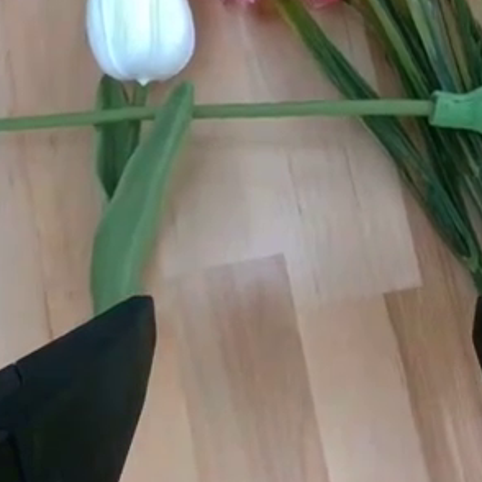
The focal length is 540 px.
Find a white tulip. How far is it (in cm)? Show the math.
Location: (141, 10)
Edges: (87, 13), (190, 13)
Apparent span = 190 - 87 = 103 px
Real span ≈ 3.3 cm
Distance from the camera = focal length · real span / apparent span = 540 · 3.3 / 103 = 17.3 cm
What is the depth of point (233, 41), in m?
0.20
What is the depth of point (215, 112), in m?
0.18
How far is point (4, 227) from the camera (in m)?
0.20
